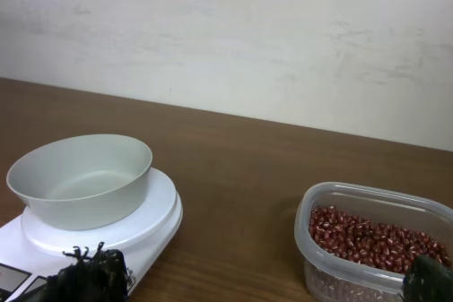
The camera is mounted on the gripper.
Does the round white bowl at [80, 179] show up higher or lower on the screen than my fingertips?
Higher.
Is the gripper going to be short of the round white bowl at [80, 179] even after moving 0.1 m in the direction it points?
Yep.
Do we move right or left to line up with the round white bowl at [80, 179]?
Left.
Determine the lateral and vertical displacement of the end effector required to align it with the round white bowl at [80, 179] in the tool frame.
0.214 m left and 0.082 m down.
